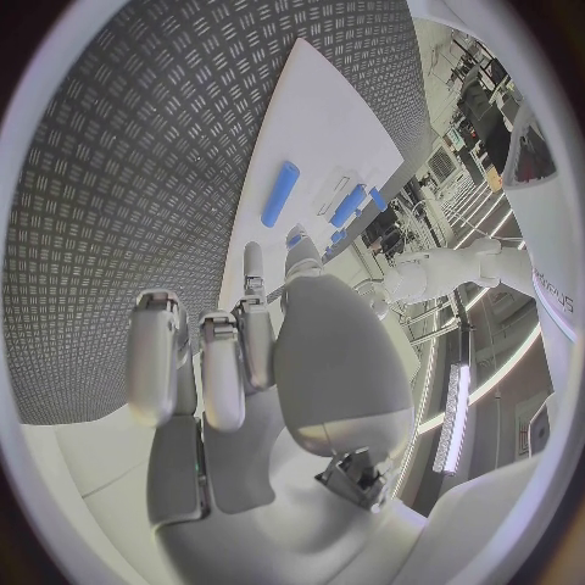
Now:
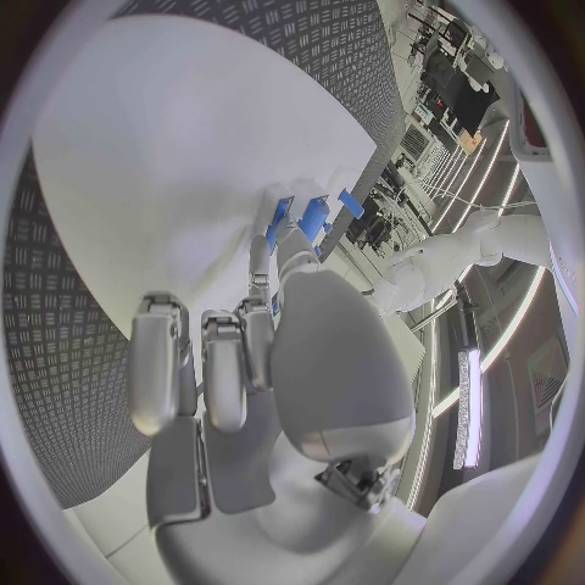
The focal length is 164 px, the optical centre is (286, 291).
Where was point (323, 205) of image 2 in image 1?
[363, 190]
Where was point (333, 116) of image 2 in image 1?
[378, 135]
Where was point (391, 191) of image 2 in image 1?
[411, 205]
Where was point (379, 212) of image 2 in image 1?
[397, 223]
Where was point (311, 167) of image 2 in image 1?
[359, 163]
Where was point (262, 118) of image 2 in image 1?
[348, 129]
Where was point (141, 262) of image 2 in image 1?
[275, 175]
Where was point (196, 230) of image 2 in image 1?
[301, 174]
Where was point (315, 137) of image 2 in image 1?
[366, 145]
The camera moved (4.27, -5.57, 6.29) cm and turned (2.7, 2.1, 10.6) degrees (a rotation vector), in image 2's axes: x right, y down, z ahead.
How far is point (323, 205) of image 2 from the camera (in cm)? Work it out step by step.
Same point in image 1: (363, 190)
Lens distortion: too large to triangulate
Estimated depth ≈ 14.3 cm
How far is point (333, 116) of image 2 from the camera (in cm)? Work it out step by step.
Same point in image 1: (378, 135)
Lens distortion: too large to triangulate
Estimated depth ≈ 9.9 cm
